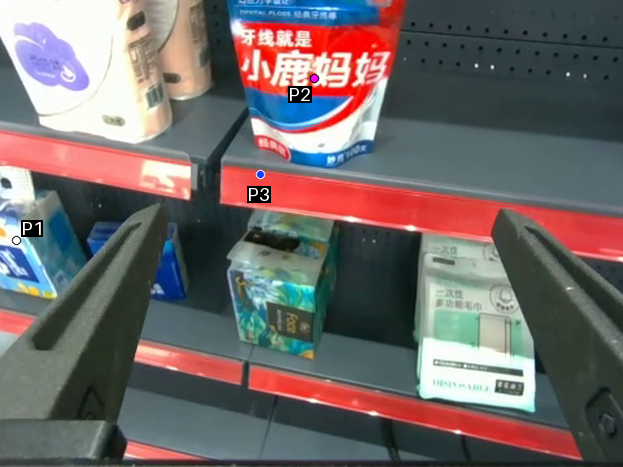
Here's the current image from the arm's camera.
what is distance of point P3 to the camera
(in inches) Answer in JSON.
{"answer_in": 17.1}
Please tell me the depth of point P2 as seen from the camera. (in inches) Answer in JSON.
{"answer_in": 15.3}
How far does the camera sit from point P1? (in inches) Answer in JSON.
{"answer_in": 26.0}
